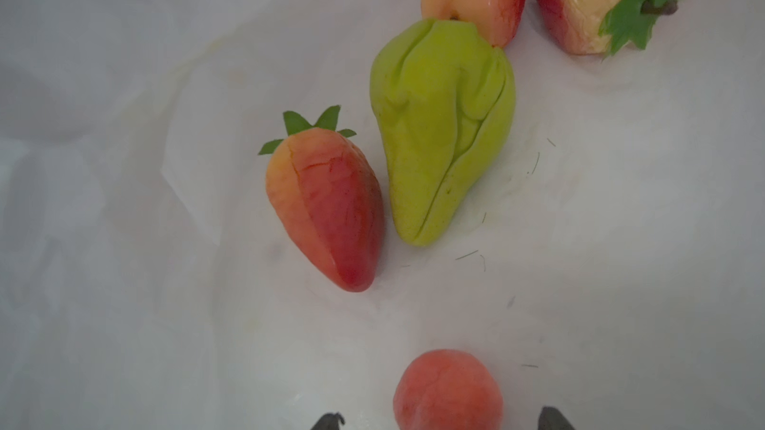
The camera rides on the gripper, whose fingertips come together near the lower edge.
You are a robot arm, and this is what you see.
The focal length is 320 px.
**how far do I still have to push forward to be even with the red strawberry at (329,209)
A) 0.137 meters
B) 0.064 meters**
B

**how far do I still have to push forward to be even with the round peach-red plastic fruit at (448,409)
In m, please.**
0.016 meters

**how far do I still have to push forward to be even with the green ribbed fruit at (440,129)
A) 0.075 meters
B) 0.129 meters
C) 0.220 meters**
A

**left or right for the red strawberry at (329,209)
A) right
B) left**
B

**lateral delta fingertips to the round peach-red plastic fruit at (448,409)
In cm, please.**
Right by 1.4 centimeters

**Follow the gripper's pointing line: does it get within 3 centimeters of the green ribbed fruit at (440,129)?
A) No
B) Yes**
A

